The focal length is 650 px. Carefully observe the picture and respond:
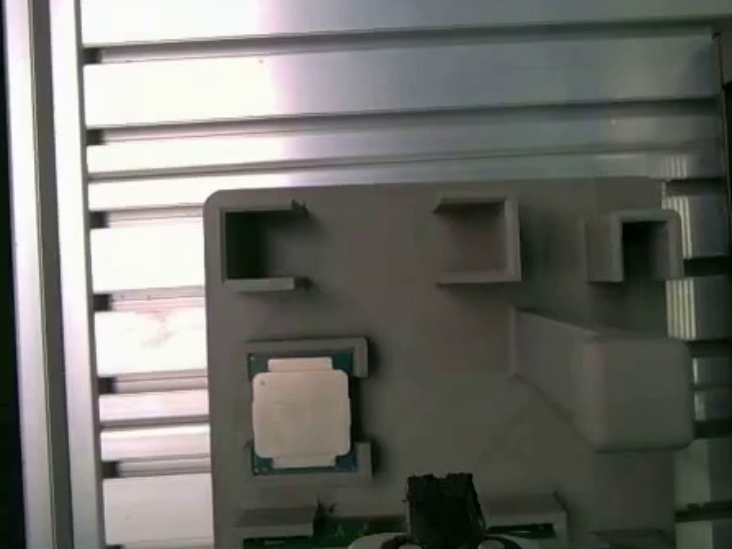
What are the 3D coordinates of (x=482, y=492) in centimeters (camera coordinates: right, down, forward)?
(5.5, 10.3, 30.6)

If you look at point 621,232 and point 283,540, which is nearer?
point 621,232

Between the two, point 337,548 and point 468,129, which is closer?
point 337,548

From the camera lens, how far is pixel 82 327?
1.038 feet

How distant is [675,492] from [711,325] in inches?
3.26

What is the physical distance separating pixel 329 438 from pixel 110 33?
0.219m

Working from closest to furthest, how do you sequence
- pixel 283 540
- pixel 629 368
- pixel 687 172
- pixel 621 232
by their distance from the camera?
pixel 629 368 → pixel 621 232 → pixel 283 540 → pixel 687 172

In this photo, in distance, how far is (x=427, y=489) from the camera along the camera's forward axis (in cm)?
15.6

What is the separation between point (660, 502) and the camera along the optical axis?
1.000ft

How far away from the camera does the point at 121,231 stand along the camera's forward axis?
0.316 metres

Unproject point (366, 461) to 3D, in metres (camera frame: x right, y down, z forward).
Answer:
(0.001, 0.084, 0.295)

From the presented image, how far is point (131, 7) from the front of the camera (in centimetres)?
31.4

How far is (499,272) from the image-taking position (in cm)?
26.7

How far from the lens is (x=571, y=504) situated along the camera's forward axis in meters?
0.305

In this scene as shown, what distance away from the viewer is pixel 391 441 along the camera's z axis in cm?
30.7

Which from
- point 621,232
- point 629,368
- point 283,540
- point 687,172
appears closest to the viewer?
point 629,368

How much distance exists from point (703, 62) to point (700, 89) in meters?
0.013

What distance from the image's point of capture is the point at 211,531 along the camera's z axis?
315 millimetres

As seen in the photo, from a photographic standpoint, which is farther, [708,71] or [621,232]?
[708,71]

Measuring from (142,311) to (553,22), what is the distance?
243mm

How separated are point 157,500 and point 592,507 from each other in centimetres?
20.7

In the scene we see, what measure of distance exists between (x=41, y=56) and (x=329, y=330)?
19.2 centimetres

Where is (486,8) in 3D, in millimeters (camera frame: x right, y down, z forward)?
(59, -130, 308)
